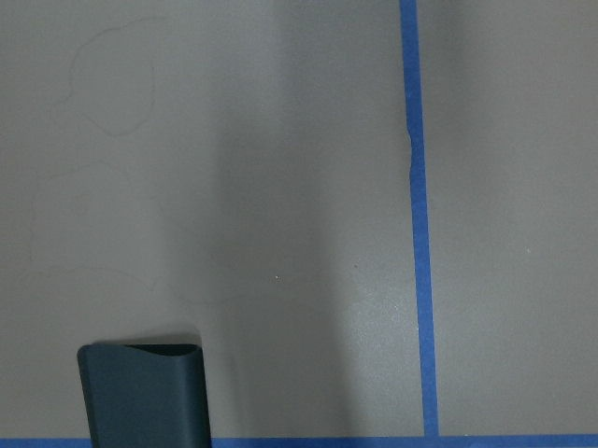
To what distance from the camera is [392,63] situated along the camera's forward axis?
26.5 centimetres

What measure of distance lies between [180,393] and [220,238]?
0.11m

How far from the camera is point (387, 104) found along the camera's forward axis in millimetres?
269

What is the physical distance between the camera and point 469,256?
0.28 metres

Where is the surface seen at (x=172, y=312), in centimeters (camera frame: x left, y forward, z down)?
(9.2, 31.3, 6.5)

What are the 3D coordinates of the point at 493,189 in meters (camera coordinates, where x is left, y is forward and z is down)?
(-0.121, 0.269, -0.021)

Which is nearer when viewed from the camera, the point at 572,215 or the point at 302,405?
the point at 572,215

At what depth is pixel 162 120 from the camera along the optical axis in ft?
0.95

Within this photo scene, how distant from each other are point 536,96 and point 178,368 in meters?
0.29

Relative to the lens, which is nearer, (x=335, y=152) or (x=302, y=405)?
(x=335, y=152)

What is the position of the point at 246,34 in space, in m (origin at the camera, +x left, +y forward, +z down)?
(0.034, 0.274, -0.120)

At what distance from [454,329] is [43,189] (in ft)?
1.00

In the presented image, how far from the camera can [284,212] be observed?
0.948 ft

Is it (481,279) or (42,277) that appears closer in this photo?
(481,279)

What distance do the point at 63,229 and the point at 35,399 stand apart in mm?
145

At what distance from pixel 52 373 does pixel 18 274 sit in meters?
0.08

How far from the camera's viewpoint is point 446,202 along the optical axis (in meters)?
0.27

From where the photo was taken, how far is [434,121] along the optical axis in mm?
267

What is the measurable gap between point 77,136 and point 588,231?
342 mm

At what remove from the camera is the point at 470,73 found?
0.26m

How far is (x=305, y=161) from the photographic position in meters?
0.28
